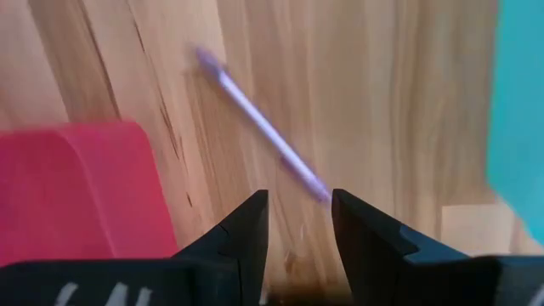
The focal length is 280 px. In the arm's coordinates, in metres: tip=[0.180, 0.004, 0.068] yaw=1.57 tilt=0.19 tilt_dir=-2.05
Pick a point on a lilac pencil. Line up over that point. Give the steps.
Lilac pencil: at (263, 127)
Spot straight below the gripper: (314, 148)
Gap right in the image ≈ -0.034 m
Gap up in the image ≈ 0.013 m
Image right, in the arm's axes = (cos(yaw), sin(yaw)) = (cos(1.57), sin(1.57)) = (0.001, 1.000)
Image up, in the arm's axes = (-sin(yaw), cos(yaw)) = (-1.000, 0.001)
Move = gap right × image right + gap up × image up = -0.034 × (0.001, 1.000) + 0.013 × (-1.000, 0.001) = (-0.013, -0.034) m
Target = tip + move = (0.180, 0.004) + (-0.013, -0.034) = (0.167, -0.030) m
Length of the move = √((-0.013)² + (-0.034)²) = 0.036 m
Already lined up (within 0.02 m)? 0.036 ≥ 0.02, so no
